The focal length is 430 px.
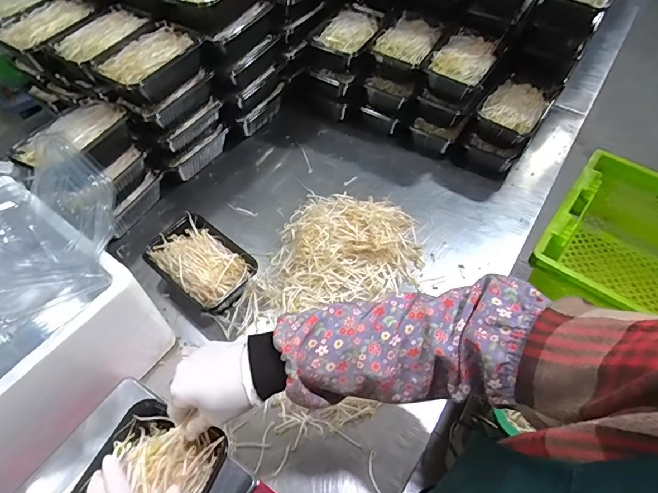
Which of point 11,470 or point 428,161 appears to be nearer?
point 11,470

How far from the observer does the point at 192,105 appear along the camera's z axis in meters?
0.83

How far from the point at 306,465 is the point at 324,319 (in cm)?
29.9

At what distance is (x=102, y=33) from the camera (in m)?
0.77

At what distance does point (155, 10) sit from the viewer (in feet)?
2.54

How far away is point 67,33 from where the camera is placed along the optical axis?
30.68 inches

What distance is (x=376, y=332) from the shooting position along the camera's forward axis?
15.57 inches

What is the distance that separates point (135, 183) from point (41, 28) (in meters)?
0.33

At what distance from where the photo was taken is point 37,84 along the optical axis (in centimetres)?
94.9

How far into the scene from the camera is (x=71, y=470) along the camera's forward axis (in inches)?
19.61

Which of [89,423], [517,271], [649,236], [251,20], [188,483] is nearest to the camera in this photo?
[188,483]

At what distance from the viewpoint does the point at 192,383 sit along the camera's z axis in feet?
1.31

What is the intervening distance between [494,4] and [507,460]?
82.7 centimetres

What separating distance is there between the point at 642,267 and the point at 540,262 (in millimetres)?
407

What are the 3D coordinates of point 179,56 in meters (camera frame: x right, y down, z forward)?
(-0.257, -0.326, 0.731)

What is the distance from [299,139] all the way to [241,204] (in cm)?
29.6

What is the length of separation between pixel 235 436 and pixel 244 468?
11.8 cm

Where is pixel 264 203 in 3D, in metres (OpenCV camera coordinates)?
(-0.134, -0.089, 0.881)

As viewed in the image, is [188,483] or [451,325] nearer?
[451,325]

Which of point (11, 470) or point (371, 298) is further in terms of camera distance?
point (371, 298)

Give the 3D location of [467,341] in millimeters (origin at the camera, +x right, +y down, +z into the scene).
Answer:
(116, 80, 356)

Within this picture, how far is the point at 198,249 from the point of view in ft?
2.39

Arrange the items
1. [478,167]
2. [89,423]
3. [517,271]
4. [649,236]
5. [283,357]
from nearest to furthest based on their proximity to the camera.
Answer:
[283,357]
[89,423]
[478,167]
[649,236]
[517,271]
